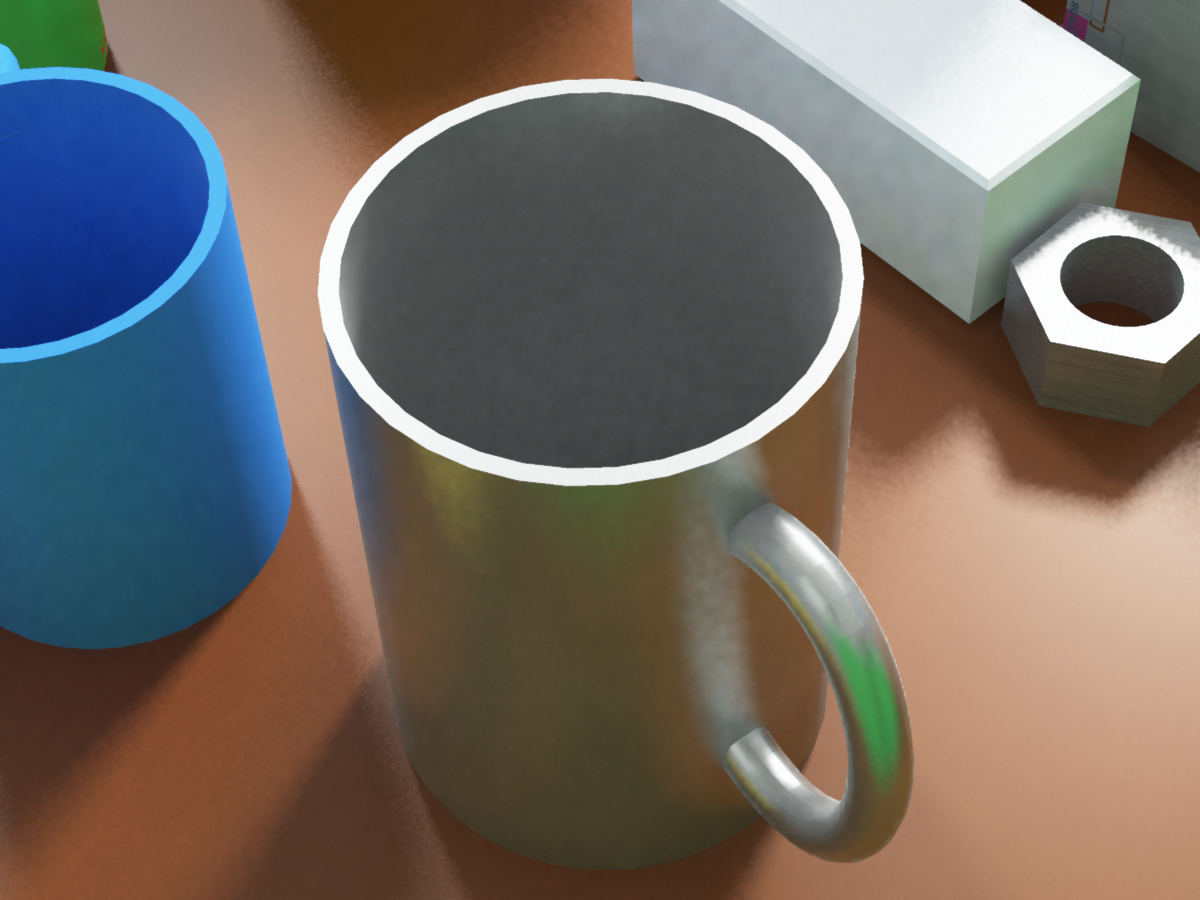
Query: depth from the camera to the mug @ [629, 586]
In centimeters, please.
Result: 35.3 centimetres
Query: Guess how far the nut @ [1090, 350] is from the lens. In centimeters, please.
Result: 46.6 centimetres
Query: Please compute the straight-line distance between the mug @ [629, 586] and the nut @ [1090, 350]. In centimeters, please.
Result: 15.1 centimetres
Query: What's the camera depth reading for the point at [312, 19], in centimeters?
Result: 56.1 centimetres
